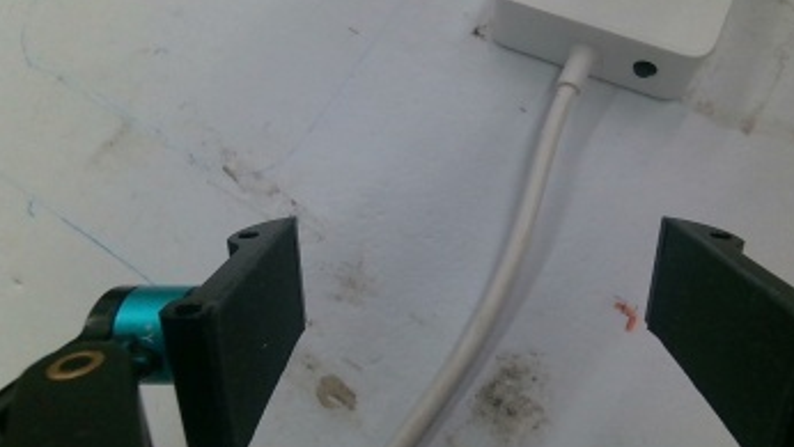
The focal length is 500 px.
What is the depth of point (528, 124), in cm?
20.3
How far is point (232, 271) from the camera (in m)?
0.08
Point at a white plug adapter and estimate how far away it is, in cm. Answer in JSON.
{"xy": [645, 12], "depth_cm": 18.0}
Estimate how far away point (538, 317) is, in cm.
17.9
